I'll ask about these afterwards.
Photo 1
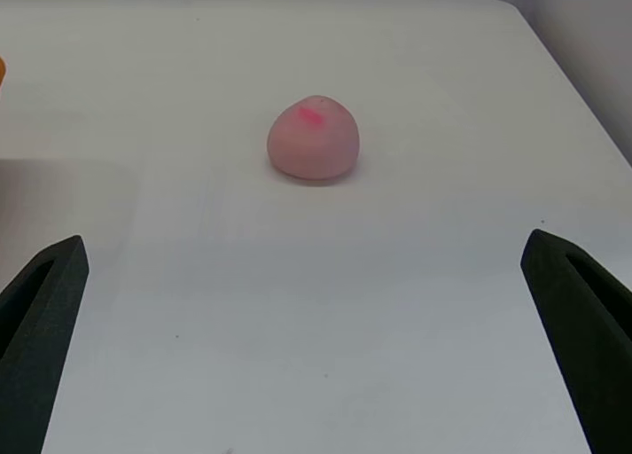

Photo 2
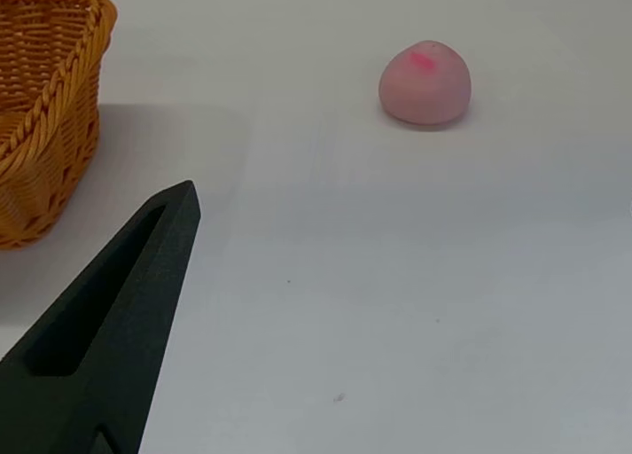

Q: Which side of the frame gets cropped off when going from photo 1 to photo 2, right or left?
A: Right
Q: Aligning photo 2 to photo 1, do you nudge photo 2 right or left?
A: Left
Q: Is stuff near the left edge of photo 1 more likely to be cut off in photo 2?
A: No
